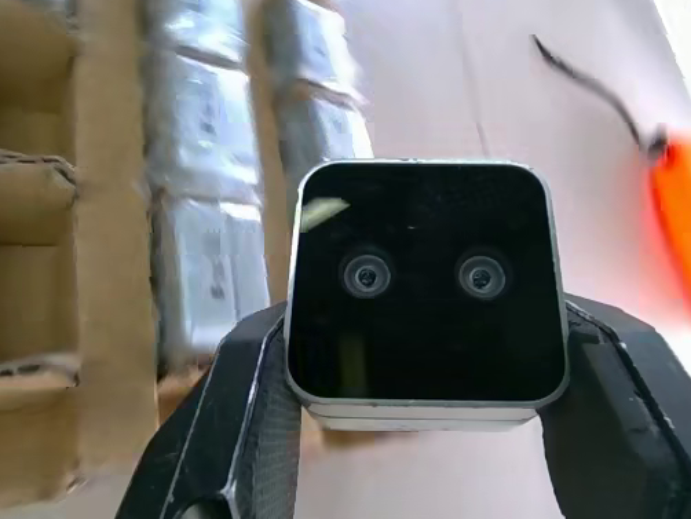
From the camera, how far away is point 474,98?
308 millimetres

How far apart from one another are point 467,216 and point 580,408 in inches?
1.33

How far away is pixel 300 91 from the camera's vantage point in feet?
0.63

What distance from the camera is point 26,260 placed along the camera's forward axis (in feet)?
0.45

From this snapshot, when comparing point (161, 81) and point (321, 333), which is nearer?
point (321, 333)

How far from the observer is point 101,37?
15.7 centimetres

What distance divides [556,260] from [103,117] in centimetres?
12.3

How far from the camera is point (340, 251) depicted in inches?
3.45

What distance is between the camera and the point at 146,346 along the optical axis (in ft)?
0.43

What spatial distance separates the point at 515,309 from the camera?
0.08m

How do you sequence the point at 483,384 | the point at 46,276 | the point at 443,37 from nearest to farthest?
the point at 483,384 → the point at 46,276 → the point at 443,37

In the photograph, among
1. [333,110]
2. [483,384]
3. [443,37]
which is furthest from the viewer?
[443,37]

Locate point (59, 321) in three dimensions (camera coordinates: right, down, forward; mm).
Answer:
(-69, 15, 133)

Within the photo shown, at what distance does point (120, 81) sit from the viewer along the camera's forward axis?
15.6 centimetres

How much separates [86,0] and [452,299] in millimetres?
141

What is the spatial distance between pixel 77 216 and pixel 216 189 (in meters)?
0.04

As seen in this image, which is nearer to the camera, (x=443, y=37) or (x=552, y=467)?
(x=552, y=467)

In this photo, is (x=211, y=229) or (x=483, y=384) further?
(x=211, y=229)

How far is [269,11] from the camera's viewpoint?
21.0cm

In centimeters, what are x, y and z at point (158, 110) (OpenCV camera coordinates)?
(-5.1, -4.1, 15.4)

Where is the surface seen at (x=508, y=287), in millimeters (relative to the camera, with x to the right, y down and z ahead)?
(25, 4, 83)

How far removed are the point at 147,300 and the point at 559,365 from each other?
3.98 inches
